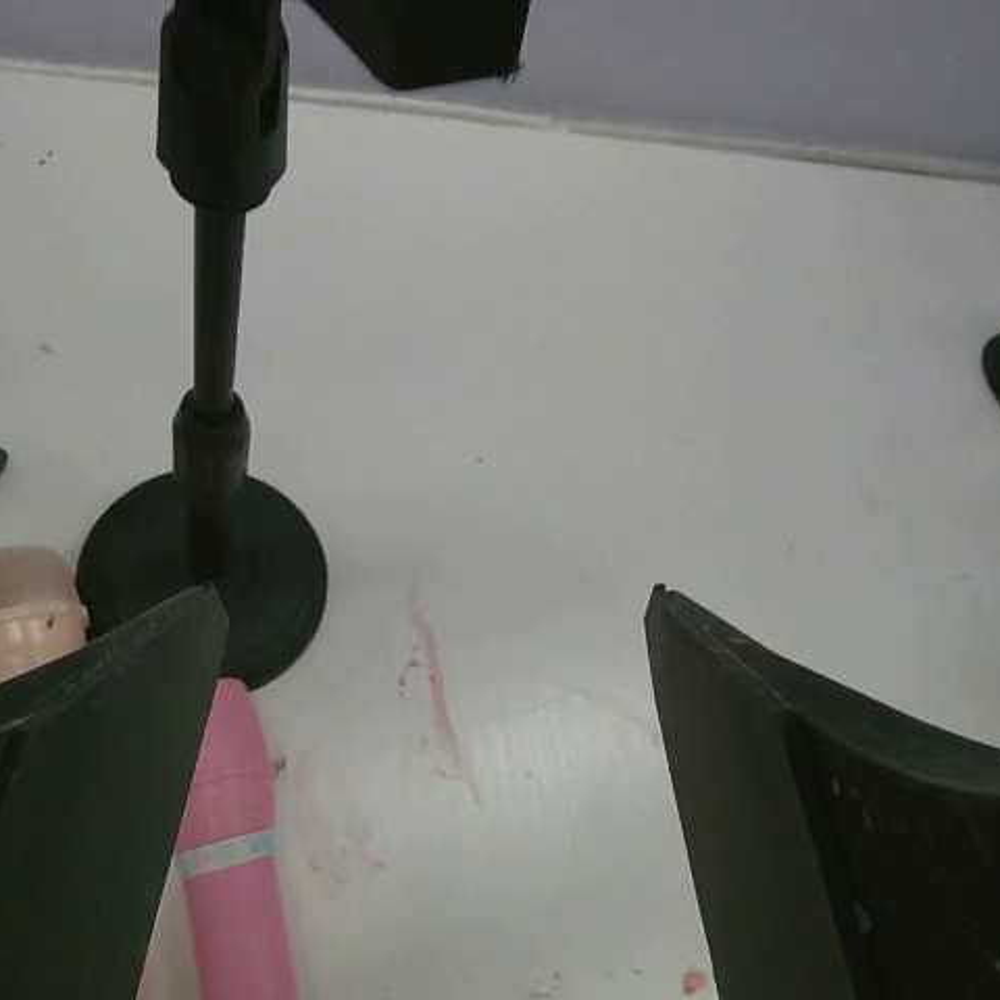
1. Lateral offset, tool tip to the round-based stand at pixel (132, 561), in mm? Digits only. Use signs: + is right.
-139
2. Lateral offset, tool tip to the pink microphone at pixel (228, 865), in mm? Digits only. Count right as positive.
-82
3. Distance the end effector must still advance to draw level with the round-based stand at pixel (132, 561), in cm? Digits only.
12.8
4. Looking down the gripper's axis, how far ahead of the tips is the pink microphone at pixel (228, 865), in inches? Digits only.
0.4
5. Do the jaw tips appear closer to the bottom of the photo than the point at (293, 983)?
no
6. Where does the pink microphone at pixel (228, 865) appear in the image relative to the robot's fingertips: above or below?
below
